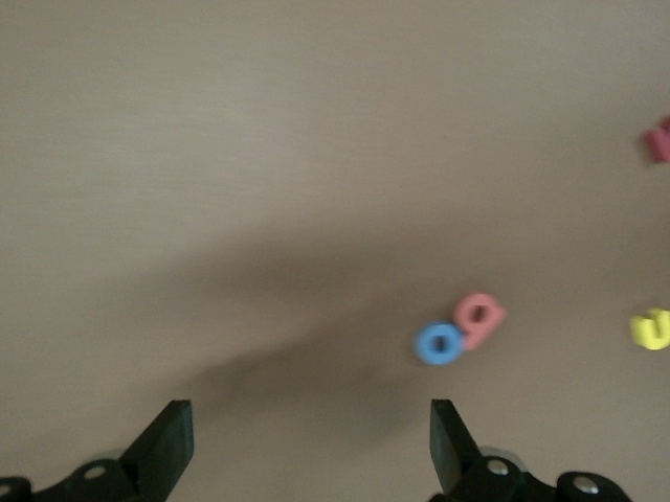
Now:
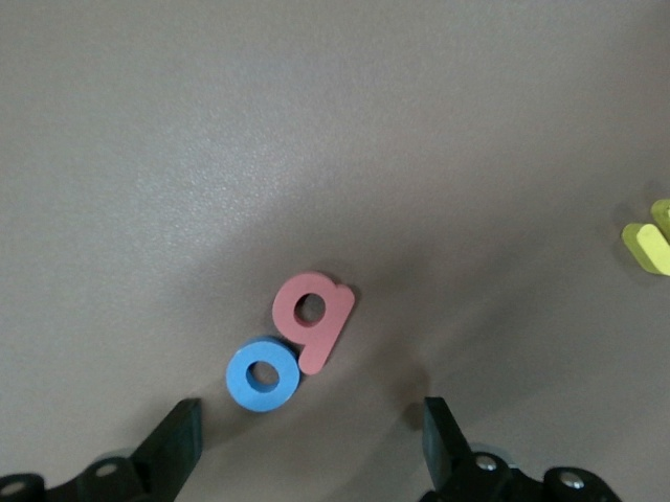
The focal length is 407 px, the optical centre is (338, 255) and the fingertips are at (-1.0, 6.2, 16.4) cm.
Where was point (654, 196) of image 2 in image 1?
[654, 306]
